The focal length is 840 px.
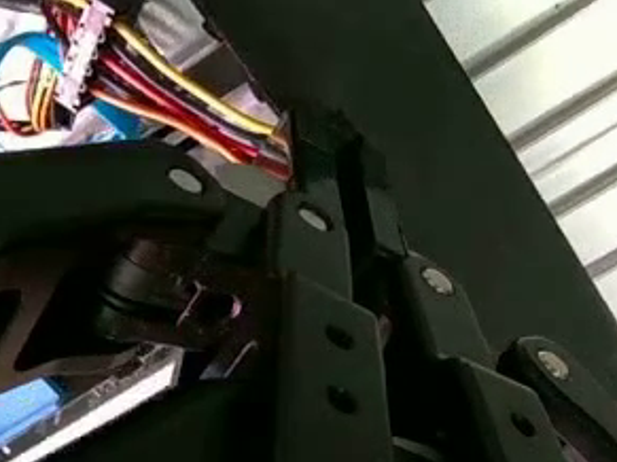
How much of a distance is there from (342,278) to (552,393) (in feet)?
0.106

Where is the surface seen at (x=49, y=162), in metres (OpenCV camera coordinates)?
(-0.032, -0.009, 0.102)

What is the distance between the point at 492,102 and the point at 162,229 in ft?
0.908

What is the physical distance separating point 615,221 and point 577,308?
0.210 m

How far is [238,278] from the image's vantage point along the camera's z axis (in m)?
0.108

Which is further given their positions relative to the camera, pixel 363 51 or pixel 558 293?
pixel 558 293

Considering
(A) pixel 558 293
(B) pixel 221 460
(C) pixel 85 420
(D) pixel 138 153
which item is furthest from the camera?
(C) pixel 85 420

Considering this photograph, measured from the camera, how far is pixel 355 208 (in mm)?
138

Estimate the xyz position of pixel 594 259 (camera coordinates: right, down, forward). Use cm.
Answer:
(13.4, 1.3, 40.1)

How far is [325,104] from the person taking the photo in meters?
0.170

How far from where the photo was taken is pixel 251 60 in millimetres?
166

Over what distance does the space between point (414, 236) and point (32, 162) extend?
104 millimetres

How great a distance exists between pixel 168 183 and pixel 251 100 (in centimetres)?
6.6

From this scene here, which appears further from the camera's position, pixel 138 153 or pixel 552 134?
pixel 552 134

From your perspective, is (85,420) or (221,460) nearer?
(221,460)

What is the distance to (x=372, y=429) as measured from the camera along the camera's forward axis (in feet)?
0.268

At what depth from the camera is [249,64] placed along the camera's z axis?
0.166 meters

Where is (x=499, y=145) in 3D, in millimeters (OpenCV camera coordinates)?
(40, -18, 178)

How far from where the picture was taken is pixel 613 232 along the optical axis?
0.395m

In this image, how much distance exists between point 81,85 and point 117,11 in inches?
0.67

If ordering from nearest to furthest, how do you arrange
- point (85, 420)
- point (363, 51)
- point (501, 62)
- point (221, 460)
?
point (221, 460), point (363, 51), point (85, 420), point (501, 62)

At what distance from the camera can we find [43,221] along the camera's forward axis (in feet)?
0.306

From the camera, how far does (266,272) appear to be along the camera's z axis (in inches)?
4.13
